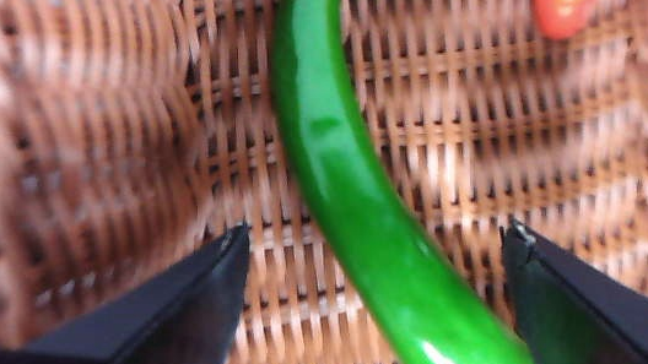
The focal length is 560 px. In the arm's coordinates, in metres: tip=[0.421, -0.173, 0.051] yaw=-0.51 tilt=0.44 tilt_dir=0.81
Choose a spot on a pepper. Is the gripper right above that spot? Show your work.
Pepper: at (346, 166)
Going straight down, the gripper lands at: (378, 240)
Offset right in the picture ≈ -0.008 m
Offset up in the picture ≈ 0.018 m
Picture right, in the arm's axes = (cos(yaw), sin(yaw)) = (cos(-0.51), sin(-0.51)) = (0.873, -0.488)
Picture up, in the arm's axes = (-sin(yaw), cos(yaw)) = (0.488, 0.873)
Move = offset right * picture right + offset up * picture up = -0.008 * (0.873, -0.488) + 0.018 * (0.488, 0.873) = (0.002, 0.020) m
New position = tip + move = (0.421, -0.173) + (0.002, 0.020) = (0.423, -0.153) m
Length of the move = sqrt(0.002^2 + 0.020^2) = 0.02010 m
Lined up (within 0.02 m)? 0.02010 >= 0.02, so no
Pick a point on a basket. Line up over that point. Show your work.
Basket: at (101, 79)
Going straight down, the gripper lands at: (378, 240)
Offset right in the picture ≈ -0.061 m
Offset up in the picture ≈ 0.037 m
Picture right, in the arm's axes = (cos(yaw), sin(yaw)) = (cos(-0.51), sin(-0.51)) = (0.873, -0.488)
Picture up, in the arm's axes = (-sin(yaw), cos(yaw)) = (0.488, 0.873)
Move = offset right * picture right + offset up * picture up = -0.061 * (0.873, -0.488) + 0.037 * (0.488, 0.873) = (-0.035, 0.062) m
New position = tip + move = (0.421, -0.173) + (-0.035, 0.062) = (0.386, -0.111) m
Length of the move = sqrt((-0.035)^2 + 0.062^2) = 0.071 m
Lined up to begin with (within 0.02 m)? 0.071 >= 0.02, so no
